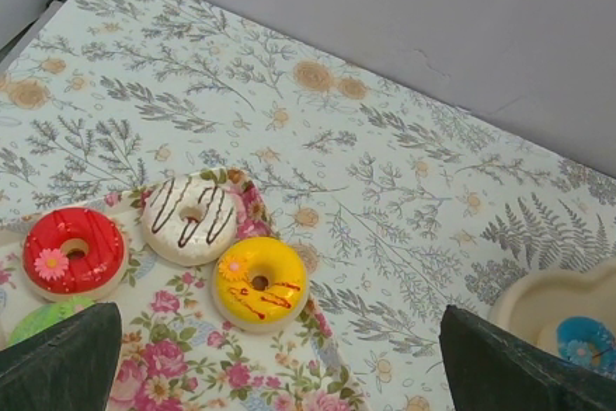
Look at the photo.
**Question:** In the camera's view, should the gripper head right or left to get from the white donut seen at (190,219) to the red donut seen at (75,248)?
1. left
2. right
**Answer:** 1

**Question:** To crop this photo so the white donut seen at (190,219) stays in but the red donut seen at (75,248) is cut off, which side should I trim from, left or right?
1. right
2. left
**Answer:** 2

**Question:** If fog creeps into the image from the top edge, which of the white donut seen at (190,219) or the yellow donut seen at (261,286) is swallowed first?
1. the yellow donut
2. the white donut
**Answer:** 2

